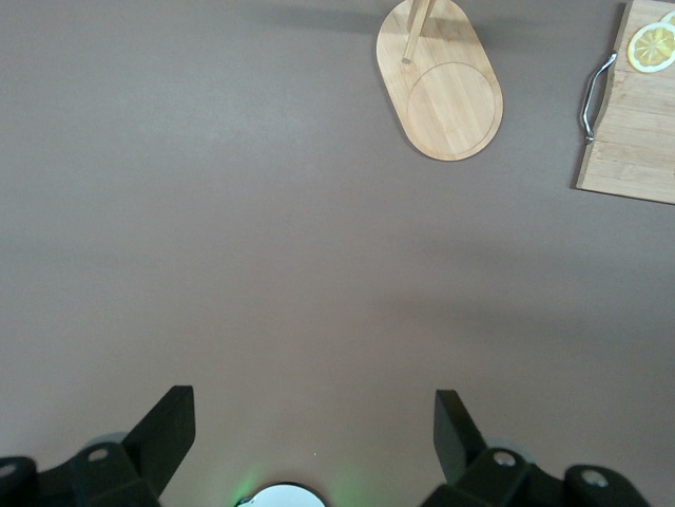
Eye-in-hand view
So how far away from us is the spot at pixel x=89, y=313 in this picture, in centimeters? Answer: roughly 64.8 cm
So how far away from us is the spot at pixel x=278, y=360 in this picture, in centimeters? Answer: roughly 64.9 cm
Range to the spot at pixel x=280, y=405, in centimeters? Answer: roughly 66.4 cm
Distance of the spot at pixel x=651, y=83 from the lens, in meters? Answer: roughly 0.526 m
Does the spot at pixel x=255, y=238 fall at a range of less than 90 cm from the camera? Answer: yes
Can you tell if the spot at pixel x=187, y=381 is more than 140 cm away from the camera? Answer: no
